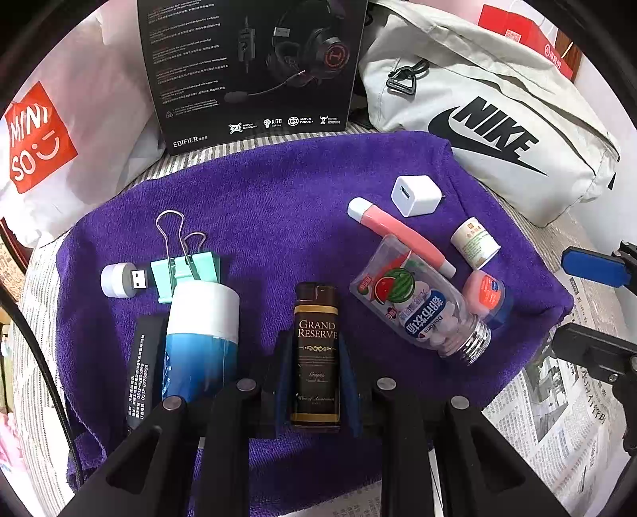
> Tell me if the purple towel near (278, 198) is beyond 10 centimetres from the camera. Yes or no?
Yes
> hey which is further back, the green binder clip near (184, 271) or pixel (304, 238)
Pixel (304, 238) is further away.
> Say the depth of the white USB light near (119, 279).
Looks like 11.4 centimetres.
